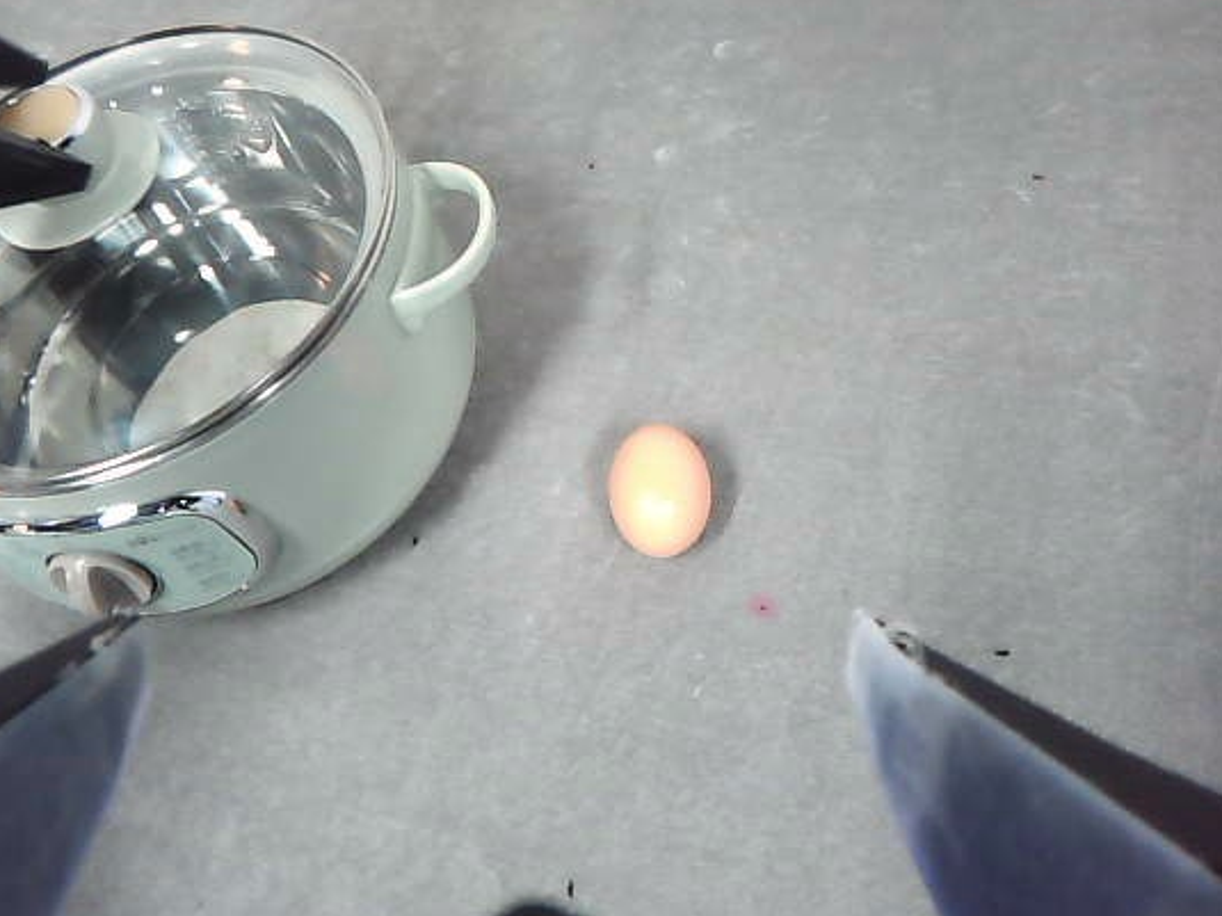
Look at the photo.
Prompt: Does the egg stretch wider than 18 mm? Answer yes or no.
Response: Yes.

Prompt: How far apart are the egg located at (663, 487) and the pot located at (348, 435) in real space, point to point?
Response: 128 mm.

Prompt: The lid or the pot: which one is farther away from the camera?
Response: The lid.

